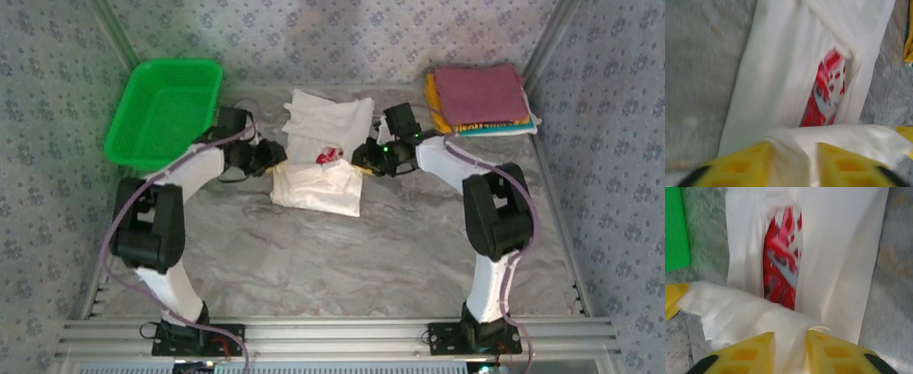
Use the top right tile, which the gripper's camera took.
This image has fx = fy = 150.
Depth-wise, how much farther is the red graphic at pixel (826, 95) than point (731, 76)? Answer in inches. A rough figure will do. Write numbers in words. Four inches.
For this image, determine the depth of point (716, 135). Answer in inches. A rough figure will do. Write numbers in words. Six inches.
Along the viewing direction, how far away is point (702, 117)? Answer in inches. A rough figure will do. Write numbers in words. Five inches.
How much is the distance from point (743, 93) to point (716, 135)? Answer in inches. A rough figure will do. Write numbers in words. Two inches.
How far is point (743, 93) from me, looking through this camera? Answer in inches. A rough figure will do. Write numbers in words. Six inches.
